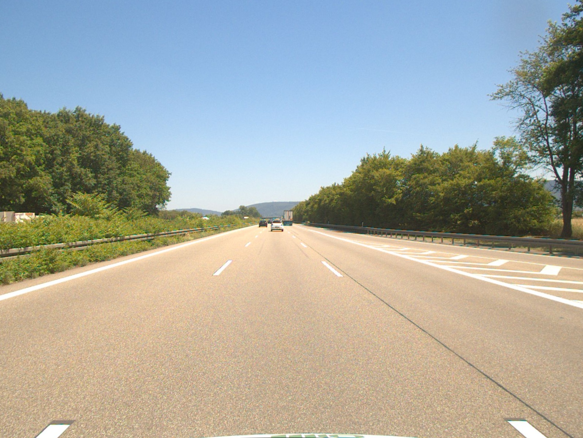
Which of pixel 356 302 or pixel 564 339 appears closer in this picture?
pixel 564 339

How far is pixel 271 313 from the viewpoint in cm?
977

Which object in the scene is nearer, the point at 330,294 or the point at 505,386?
the point at 505,386

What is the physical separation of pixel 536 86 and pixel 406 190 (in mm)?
22860

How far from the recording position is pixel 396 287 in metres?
13.5

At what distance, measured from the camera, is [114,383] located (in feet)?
18.0

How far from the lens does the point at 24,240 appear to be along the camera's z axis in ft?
52.0

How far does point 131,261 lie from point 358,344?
15372 millimetres

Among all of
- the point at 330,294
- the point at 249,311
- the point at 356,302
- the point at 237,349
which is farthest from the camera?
the point at 330,294

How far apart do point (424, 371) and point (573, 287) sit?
9208 mm

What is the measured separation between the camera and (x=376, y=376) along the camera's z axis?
5.82 metres

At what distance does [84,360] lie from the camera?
6311mm

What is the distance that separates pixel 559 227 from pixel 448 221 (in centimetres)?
1155

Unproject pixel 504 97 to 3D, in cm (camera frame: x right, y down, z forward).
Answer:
(1972, -1068, 5457)

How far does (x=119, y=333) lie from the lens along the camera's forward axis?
25.8 feet

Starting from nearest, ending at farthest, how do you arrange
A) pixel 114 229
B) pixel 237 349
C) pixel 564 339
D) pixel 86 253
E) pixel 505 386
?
1. pixel 505 386
2. pixel 237 349
3. pixel 564 339
4. pixel 86 253
5. pixel 114 229

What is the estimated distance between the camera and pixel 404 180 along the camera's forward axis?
6931cm

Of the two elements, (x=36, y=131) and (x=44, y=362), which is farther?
(x=36, y=131)

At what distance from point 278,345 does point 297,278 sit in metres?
8.38

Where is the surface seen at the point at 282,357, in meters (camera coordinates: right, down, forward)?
(-0.10, 1.47, 6.56)

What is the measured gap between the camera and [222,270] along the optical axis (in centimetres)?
1783

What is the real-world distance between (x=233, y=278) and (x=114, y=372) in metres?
9.36

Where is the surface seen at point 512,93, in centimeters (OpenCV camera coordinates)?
(2033, -1099, 5412)
